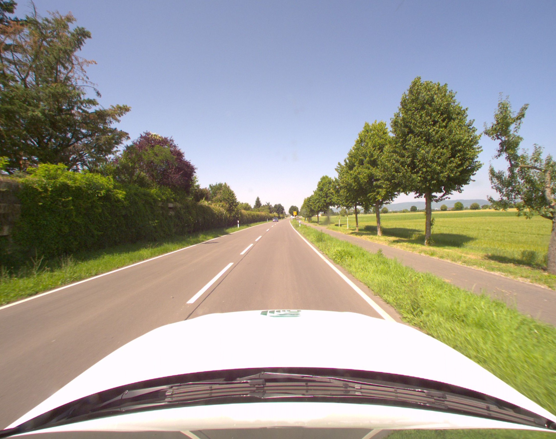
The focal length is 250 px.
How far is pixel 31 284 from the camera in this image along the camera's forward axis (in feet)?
18.7

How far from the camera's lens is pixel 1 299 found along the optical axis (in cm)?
478

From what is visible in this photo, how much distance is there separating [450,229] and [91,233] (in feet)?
102

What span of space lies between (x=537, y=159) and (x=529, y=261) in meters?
5.87

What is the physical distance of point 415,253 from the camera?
13.6 meters

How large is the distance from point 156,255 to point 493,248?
18.8 metres

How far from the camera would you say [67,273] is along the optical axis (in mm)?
6242

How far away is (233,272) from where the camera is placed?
7.03m

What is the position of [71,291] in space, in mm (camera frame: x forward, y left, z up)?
(5404, 4466, -1542)

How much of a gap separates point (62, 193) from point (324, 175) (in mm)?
51606

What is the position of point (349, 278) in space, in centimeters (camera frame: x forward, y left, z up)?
(625, -177, -144)

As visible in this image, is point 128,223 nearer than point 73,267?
No

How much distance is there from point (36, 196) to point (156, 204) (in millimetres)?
7786

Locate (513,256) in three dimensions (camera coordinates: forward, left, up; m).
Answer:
(13.58, -12.74, -1.95)

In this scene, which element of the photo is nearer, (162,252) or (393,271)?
(393,271)

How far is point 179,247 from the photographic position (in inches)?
515

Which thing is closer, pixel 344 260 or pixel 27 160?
pixel 344 260

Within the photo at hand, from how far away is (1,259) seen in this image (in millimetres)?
6570

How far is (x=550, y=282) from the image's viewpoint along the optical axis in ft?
24.1

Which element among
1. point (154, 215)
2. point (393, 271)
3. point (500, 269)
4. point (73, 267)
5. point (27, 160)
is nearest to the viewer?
point (393, 271)

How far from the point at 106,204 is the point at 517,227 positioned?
36254 mm

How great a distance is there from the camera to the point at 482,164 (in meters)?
15.7

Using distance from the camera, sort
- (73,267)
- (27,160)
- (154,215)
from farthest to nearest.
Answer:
(154,215)
(27,160)
(73,267)
